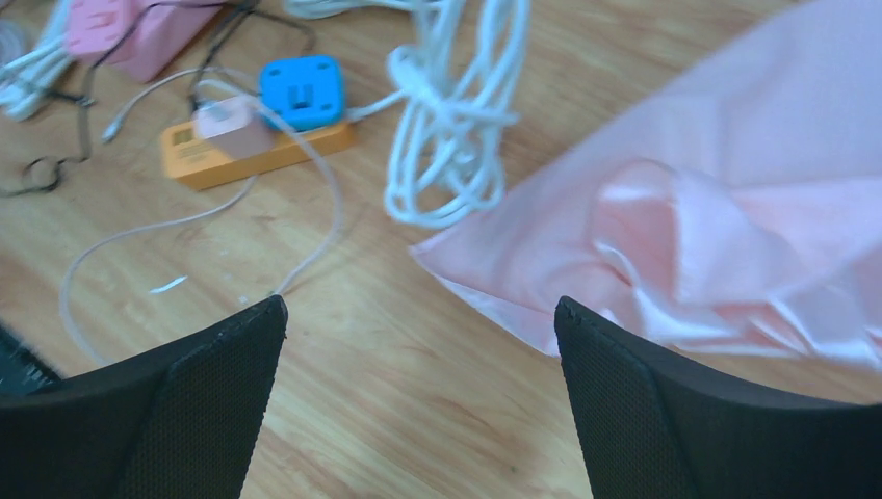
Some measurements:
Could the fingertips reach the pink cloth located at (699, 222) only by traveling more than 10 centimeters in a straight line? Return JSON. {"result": true}
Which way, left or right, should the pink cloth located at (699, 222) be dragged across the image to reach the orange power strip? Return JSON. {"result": "left"}
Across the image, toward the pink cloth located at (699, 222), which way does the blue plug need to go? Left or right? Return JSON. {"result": "right"}
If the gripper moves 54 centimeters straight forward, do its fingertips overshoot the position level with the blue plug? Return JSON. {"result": true}
